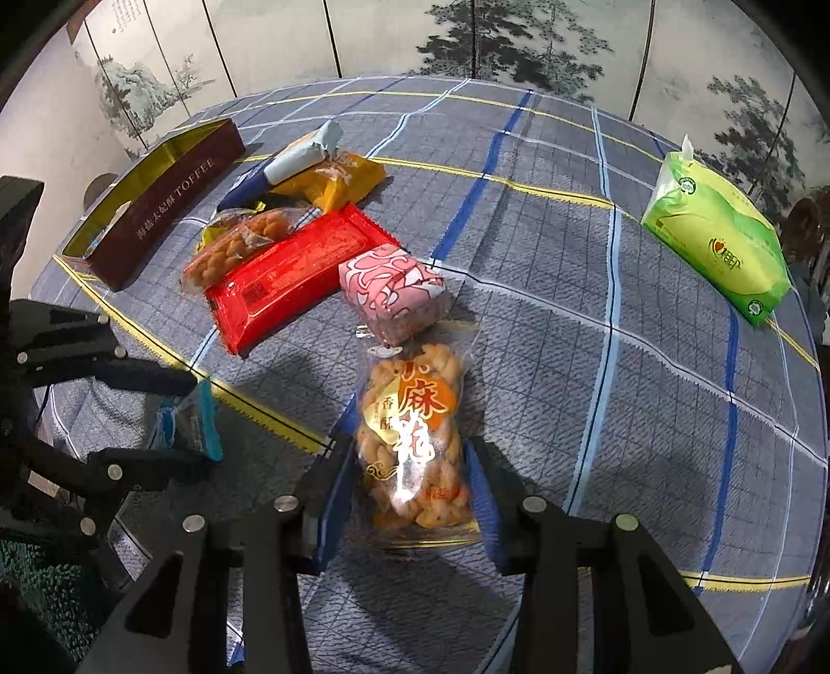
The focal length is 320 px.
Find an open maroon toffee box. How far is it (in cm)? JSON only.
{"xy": [171, 201], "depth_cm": 22.7}
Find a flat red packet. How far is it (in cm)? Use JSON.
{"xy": [295, 269], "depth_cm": 16.1}
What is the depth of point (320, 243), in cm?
16.9
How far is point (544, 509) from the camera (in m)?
0.072
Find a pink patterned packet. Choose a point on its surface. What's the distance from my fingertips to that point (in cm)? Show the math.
Where the fingertips would meet: pixel (411, 446), depth ~ 12.9 cm
Pink patterned packet: pixel (391, 290), depth ~ 12.7 cm
Forward = object depth - fingertip depth = 12.7 - 12.9 = -0.2 cm
Right of the fingertips ~ -0.8 cm
Down from the fingertips ~ -6.4 cm
Distance = sqrt(forward**2 + right**2 + down**2) = sqrt((-0.2)**2 + (-0.8)**2 + (-6.4)**2) = 6.5 cm
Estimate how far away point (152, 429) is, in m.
0.139
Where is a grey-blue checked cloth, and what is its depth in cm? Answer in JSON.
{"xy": [544, 217], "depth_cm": 18.5}
